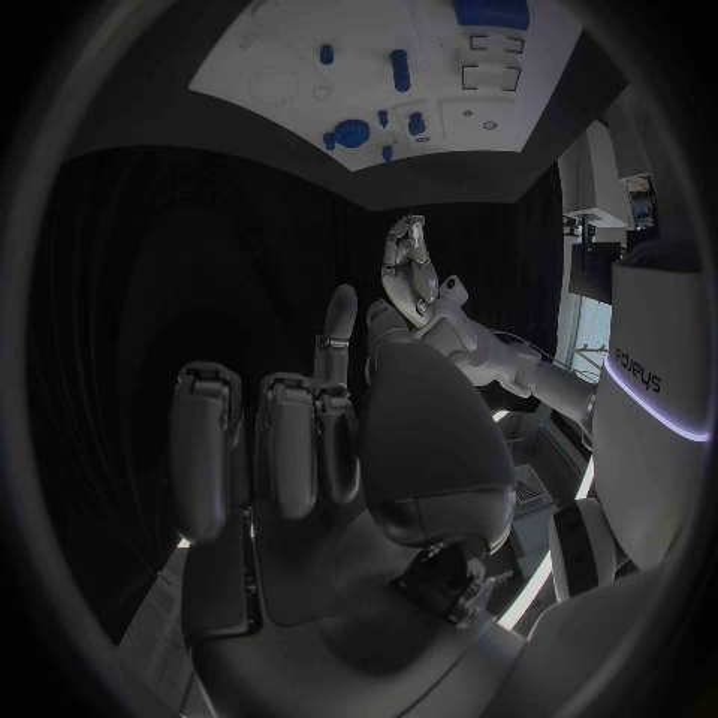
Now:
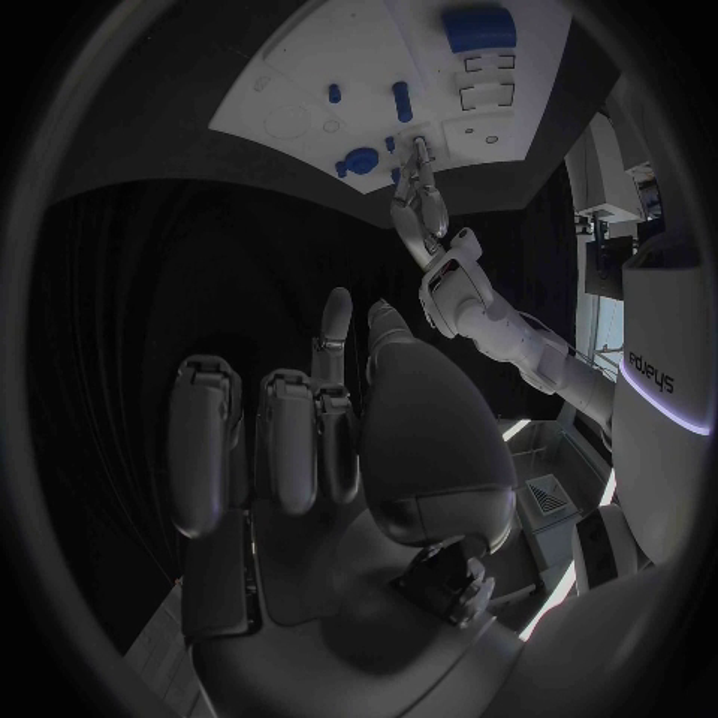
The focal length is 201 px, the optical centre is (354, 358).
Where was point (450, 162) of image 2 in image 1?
[445, 145]
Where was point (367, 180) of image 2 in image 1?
[356, 155]
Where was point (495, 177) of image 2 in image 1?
[490, 166]
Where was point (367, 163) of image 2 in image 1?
[357, 137]
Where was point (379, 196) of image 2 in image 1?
[368, 175]
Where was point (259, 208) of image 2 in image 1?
[240, 179]
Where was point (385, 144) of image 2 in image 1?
[377, 118]
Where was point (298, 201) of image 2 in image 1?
[282, 174]
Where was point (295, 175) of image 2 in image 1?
[280, 146]
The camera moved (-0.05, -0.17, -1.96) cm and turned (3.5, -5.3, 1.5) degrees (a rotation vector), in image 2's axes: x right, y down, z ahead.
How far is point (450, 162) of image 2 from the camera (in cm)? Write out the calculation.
Same point in image 1: (445, 145)
Lens distortion: too large to triangulate
Depth by eye ≈ 30.4 cm
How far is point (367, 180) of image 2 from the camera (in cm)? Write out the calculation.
Same point in image 1: (356, 155)
Lens distortion: too large to triangulate
Depth by eye ≈ 38.4 cm
